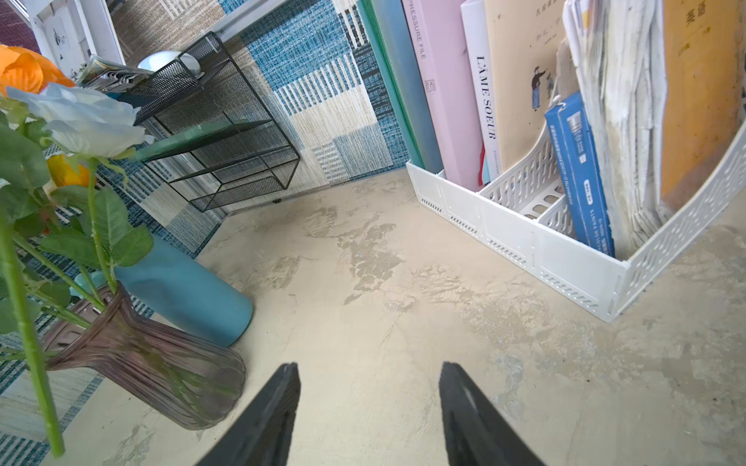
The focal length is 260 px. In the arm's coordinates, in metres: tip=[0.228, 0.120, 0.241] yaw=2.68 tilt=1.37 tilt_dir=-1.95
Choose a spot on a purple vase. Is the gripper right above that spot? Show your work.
Purple vase: at (140, 363)
Where the gripper would land: below the image
Error right in the image ≈ -0.331 m
Error up in the image ≈ 0.104 m
Image right, in the arm's axes = (cos(yaw), sin(yaw)) = (cos(2.68), sin(2.68)) = (-0.895, 0.445)
Image up, in the arm's axes = (-sin(yaw), cos(yaw)) = (-0.445, -0.895)
Move = error right × image right + error up × image up = -0.331 × (-0.895, 0.445) + 0.104 × (-0.445, -0.895) = (0.250, -0.240) m
Goal = tip + move = (0.228, 0.120) + (0.250, -0.240) = (0.478, -0.120) m
Distance to move = √(0.250² + (-0.240)²) = 0.347 m
Lined up (within 0.02 m)? 0.347 ≥ 0.02, so no
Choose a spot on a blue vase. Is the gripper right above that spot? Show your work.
Blue vase: at (182, 290)
Where the gripper would land: below the image
Error right in the image ≈ -0.353 m
Error up in the image ≈ 0.215 m
Image right, in the arm's axes = (cos(yaw), sin(yaw)) = (cos(2.68), sin(2.68)) = (-0.895, 0.445)
Image up, in the arm's axes = (-sin(yaw), cos(yaw)) = (-0.445, -0.895)
Move = error right × image right + error up × image up = -0.353 × (-0.895, 0.445) + 0.215 × (-0.445, -0.895) = (0.220, -0.350) m
Goal = tip + move = (0.228, 0.120) + (0.220, -0.350) = (0.448, -0.230) m
Distance to move = √(0.220² + (-0.350)²) = 0.413 m
Lined up (within 0.02 m)? 0.413 ≥ 0.02, so no
